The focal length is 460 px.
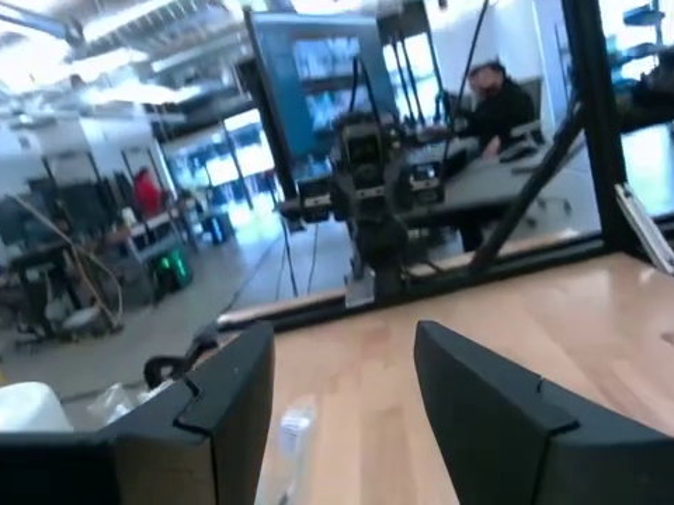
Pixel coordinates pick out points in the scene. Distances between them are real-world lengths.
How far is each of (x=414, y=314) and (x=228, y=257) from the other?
506.8 centimetres

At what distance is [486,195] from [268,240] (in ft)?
16.073

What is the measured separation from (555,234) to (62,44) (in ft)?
18.015

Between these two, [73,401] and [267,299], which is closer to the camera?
[73,401]

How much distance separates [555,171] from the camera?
0.727 m

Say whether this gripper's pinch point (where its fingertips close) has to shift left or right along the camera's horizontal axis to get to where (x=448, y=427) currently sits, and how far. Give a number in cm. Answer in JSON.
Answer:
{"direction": "right", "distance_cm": 2.0}

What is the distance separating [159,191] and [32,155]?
1419 mm

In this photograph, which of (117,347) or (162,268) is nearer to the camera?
(117,347)

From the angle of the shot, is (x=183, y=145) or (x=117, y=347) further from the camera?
(x=183, y=145)

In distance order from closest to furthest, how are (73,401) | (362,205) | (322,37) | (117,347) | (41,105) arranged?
(362,205), (322,37), (73,401), (117,347), (41,105)

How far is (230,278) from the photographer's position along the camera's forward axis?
4.751 metres

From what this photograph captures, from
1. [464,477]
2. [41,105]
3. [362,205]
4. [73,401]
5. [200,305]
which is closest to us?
[464,477]

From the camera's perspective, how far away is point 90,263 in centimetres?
439.8

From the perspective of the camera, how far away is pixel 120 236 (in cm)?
453.1

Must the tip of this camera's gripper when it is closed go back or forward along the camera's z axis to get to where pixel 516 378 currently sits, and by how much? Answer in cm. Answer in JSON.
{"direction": "back", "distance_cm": 3.3}

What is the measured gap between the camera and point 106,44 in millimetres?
4714

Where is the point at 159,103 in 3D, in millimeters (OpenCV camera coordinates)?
(-2093, -1761, 5202)

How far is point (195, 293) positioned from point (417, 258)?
13.331ft

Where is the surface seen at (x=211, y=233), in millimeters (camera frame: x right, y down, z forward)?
(-1571, -236, 5572)

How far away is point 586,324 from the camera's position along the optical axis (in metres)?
0.566

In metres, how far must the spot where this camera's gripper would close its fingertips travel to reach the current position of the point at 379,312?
0.674

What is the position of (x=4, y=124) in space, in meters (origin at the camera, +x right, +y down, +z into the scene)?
(-3.639, -1.412, 4.677)

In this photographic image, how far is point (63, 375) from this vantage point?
11.114 ft

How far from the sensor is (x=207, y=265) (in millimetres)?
5510

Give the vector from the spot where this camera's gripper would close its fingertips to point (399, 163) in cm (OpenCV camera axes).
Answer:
(7.7, -13.3, 47.7)

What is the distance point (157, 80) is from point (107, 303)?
103.28 inches

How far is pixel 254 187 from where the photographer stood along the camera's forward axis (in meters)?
5.651
